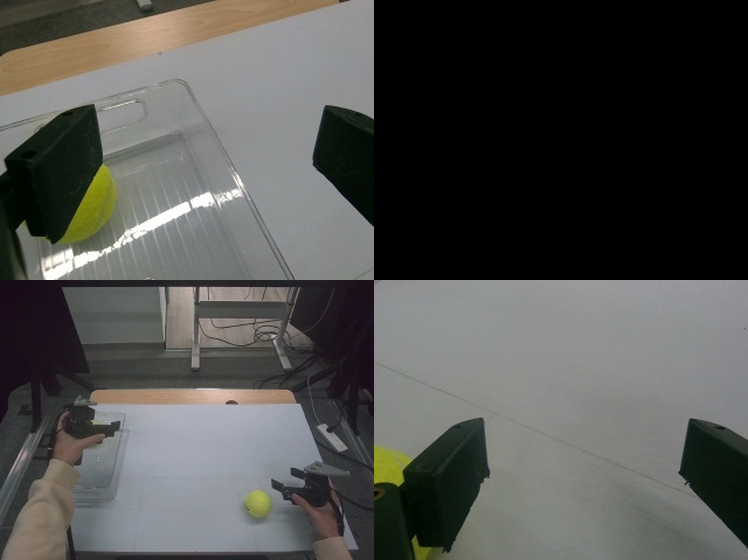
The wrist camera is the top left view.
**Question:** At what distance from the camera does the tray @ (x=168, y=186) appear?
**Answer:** About 23.4cm

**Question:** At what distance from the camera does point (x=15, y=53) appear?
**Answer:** About 35.0cm

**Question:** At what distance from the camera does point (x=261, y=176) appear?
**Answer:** About 24.1cm

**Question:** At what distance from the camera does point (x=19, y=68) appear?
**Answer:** About 33.6cm

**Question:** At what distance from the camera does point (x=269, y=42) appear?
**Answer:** About 33.4cm

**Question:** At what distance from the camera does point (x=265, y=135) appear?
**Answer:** About 26.3cm

